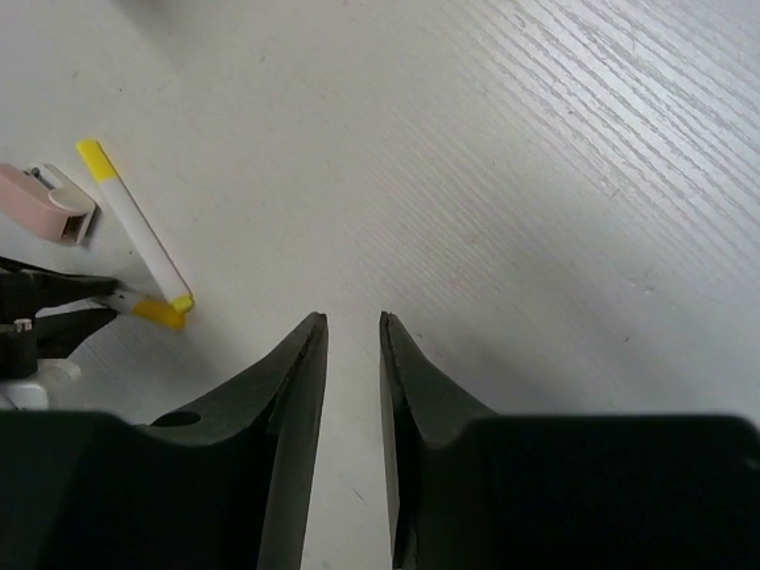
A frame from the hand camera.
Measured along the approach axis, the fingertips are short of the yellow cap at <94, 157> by 166 mm.
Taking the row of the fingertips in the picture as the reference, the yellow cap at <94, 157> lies above it.
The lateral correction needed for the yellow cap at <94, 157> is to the left.
